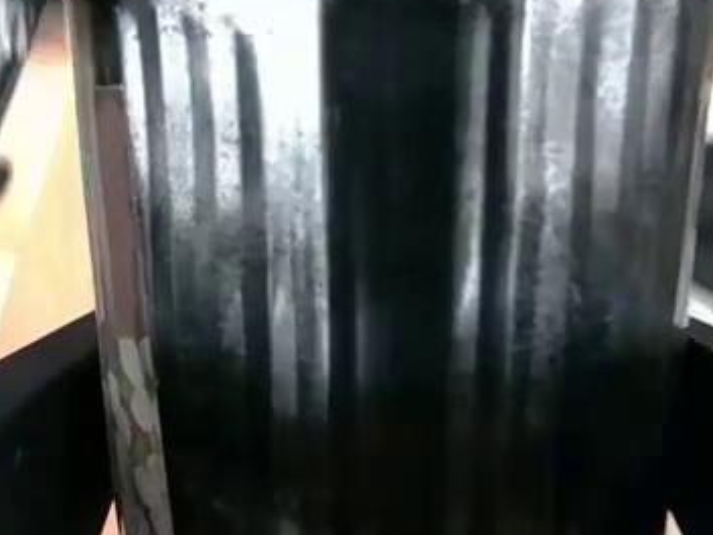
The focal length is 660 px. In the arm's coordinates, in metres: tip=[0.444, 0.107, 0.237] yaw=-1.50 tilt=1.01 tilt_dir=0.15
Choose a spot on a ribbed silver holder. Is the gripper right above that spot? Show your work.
Ribbed silver holder: at (398, 205)
Spot straight below the gripper: (372, 319)
Error right in the image ≈ 0.004 m
Error up in the image ≈ -0.013 m, ignoring height (the point only appears above the landing spot because of the viewpoint)
Image right, in the arm's axes = (cos(yaw), sin(yaw)) = (cos(-1.50), sin(-1.50)) = (0.071, -0.997)
Image up, in the arm's axes = (-sin(yaw), cos(yaw)) = (0.997, 0.071)
Move = error right × image right + error up × image up = 0.004 × (0.071, -0.997) + (-0.013) × (0.997, 0.071) = (-0.013, -0.005) m
New position = tip + move = (0.444, 0.107) + (-0.013, -0.005) = (0.431, 0.102) m
Length of the move = √((-0.013)² + (-0.005)²) = 0.014 m
Lined up (within 0.02 m)? 0.014 < 0.02, so yes
